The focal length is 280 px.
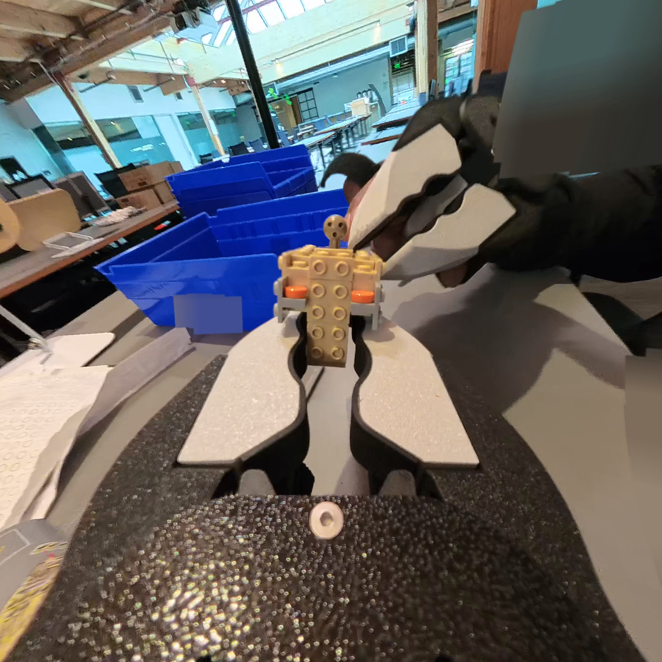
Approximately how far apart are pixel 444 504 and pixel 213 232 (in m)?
0.557

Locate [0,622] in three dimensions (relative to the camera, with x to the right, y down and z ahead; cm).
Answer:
(-15.2, 13.4, 12.8)

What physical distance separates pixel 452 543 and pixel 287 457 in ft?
0.134

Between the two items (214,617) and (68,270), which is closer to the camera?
(214,617)

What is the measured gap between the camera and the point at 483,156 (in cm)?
15.9

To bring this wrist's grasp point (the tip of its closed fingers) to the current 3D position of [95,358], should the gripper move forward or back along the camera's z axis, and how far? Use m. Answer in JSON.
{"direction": "forward", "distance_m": 0.241}

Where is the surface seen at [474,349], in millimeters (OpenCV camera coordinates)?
(124, 16, 241)

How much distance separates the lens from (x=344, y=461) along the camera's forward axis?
189mm

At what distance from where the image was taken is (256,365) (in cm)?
8.9

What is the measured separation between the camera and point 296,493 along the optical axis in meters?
0.176

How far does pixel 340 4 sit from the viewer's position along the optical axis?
477.4 centimetres

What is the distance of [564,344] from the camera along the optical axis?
223mm

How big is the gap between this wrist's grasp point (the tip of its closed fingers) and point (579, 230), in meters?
0.271

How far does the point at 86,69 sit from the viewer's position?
4929mm

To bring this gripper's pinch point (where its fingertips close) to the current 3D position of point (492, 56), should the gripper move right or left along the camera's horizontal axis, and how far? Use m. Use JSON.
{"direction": "right", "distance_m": 0.658}

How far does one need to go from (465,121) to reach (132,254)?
422 millimetres

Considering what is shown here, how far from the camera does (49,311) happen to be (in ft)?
5.206

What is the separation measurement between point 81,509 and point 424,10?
6020 millimetres

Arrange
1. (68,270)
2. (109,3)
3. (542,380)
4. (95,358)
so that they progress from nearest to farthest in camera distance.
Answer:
1. (542,380)
2. (95,358)
3. (68,270)
4. (109,3)

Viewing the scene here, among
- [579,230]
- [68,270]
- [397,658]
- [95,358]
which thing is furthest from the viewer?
[68,270]

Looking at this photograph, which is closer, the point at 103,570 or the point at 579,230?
the point at 103,570

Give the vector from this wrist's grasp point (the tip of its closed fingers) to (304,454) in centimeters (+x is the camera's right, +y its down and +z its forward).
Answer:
(-0.7, 4.5, -6.5)

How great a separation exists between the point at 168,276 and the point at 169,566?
327 mm

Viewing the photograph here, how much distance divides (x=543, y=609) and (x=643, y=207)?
1.184ft

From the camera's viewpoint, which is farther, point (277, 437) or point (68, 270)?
point (68, 270)

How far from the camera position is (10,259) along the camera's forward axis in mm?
1740

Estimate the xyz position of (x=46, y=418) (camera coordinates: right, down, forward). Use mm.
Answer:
(-259, 79, 252)
